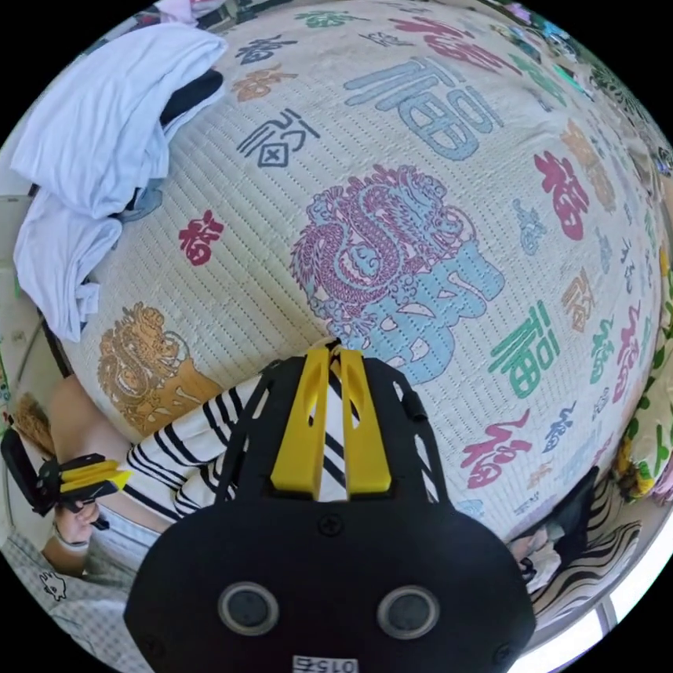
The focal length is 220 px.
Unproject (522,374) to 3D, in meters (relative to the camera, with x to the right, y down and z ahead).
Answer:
(0.193, 0.035, 0.179)

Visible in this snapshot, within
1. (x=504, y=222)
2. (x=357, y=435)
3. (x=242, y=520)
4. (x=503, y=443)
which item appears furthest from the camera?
(x=503, y=443)

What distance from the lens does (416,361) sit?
175mm

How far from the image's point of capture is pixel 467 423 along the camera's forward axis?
186 mm

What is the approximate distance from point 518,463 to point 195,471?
15.63 inches

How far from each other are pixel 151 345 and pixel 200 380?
6.5cm

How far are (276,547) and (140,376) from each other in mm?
239

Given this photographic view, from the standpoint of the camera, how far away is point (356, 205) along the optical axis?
155mm

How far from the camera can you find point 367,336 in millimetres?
171

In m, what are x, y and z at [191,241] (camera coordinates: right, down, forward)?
(-0.123, -0.083, 0.157)

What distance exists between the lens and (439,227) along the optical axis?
15.8cm

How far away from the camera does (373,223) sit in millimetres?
158

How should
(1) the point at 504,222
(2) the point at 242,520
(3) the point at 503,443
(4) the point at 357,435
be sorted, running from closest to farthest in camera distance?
(2) the point at 242,520, (4) the point at 357,435, (1) the point at 504,222, (3) the point at 503,443

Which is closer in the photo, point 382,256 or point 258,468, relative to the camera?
point 258,468

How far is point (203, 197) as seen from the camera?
0.150 m

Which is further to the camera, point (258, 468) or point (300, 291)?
point (300, 291)

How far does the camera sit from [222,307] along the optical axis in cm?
16.7

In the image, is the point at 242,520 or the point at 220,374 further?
the point at 220,374

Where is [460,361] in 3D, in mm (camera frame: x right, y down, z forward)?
(110, 20, 176)

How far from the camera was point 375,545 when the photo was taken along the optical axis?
0.118 feet

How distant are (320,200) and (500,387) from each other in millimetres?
235

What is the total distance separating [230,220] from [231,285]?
0.054 metres

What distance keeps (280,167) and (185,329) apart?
15.9cm
